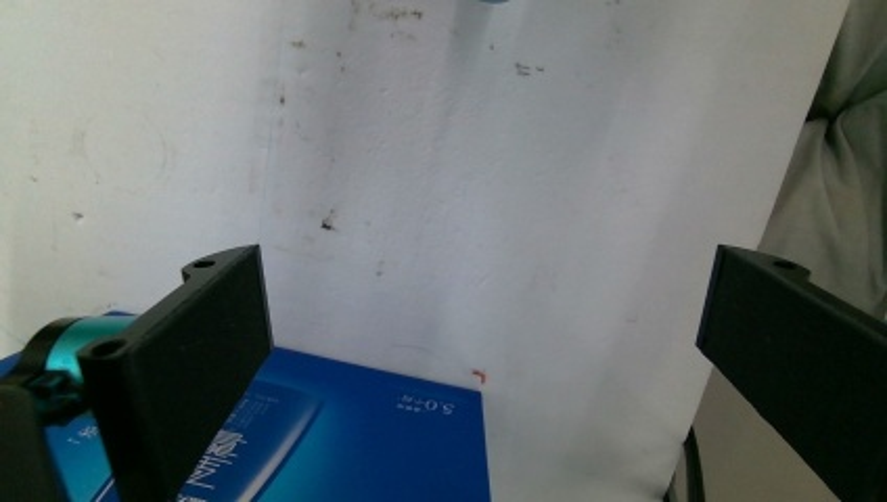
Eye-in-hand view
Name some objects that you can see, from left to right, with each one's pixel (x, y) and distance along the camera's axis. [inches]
blue box: [308, 427]; 8.8 in
gray fabric: [827, 218]; 14.8 in

